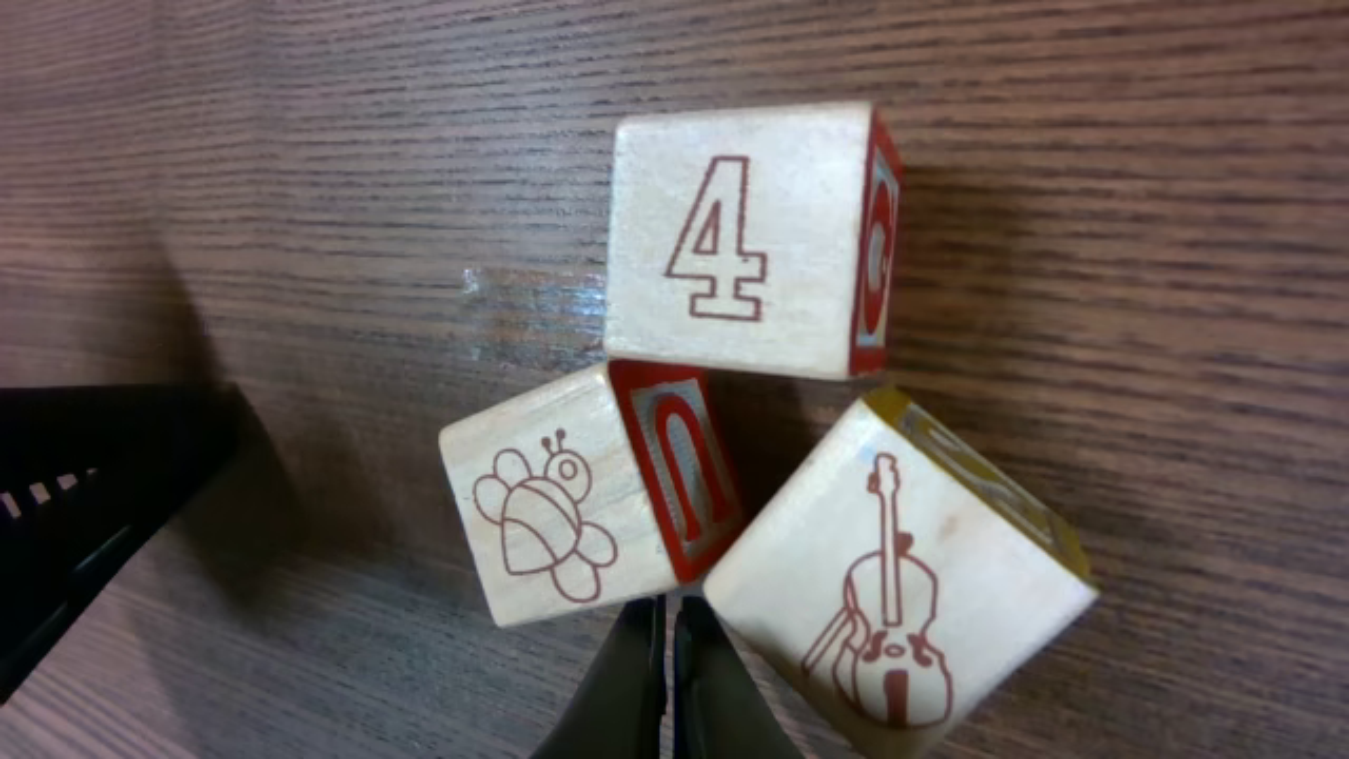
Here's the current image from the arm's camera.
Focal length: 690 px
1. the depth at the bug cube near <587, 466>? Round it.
about 9 cm
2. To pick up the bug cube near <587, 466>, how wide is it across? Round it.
about 4 cm
